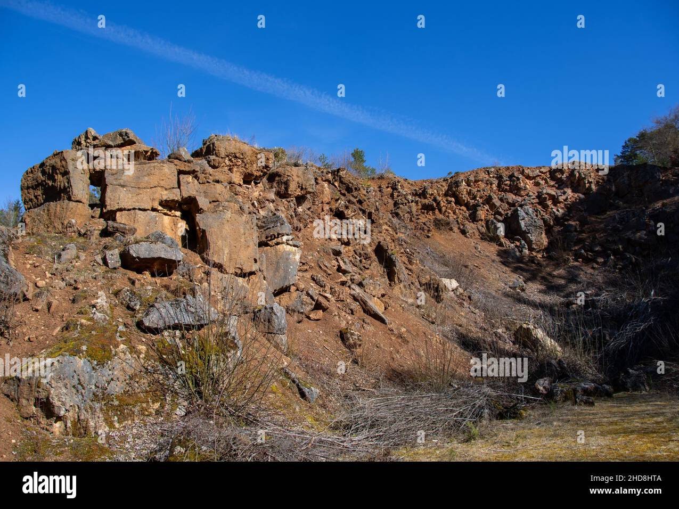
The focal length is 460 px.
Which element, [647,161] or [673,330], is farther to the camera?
[647,161]

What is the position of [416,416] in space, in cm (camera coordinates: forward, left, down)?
(594, -99, 208)

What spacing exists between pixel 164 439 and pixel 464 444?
10.2 feet

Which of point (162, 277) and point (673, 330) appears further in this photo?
point (673, 330)

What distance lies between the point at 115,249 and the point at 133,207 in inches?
47.4

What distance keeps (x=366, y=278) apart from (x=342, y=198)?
2.87 metres

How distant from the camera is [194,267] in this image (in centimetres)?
708

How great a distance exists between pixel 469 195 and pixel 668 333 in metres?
11.4

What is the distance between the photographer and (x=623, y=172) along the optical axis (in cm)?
2014

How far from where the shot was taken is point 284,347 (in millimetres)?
7368

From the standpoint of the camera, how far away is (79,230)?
6.79m

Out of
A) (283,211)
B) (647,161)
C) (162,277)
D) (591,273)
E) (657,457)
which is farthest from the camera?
(647,161)

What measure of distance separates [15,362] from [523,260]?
17.7 meters

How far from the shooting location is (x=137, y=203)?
7.45 m

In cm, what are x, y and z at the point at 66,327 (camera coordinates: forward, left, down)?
(493, 289, 77)

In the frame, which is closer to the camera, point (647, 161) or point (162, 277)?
point (162, 277)

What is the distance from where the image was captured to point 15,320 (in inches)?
187

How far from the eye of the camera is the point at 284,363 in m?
6.86

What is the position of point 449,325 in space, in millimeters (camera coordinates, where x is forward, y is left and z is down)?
(12016, -2850, 1832)

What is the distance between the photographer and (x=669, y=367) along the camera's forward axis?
7165mm

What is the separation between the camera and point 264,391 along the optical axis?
527 cm

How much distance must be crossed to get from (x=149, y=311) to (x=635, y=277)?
15.9 m

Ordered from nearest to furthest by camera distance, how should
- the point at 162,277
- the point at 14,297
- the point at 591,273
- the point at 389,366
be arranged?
the point at 14,297, the point at 162,277, the point at 389,366, the point at 591,273
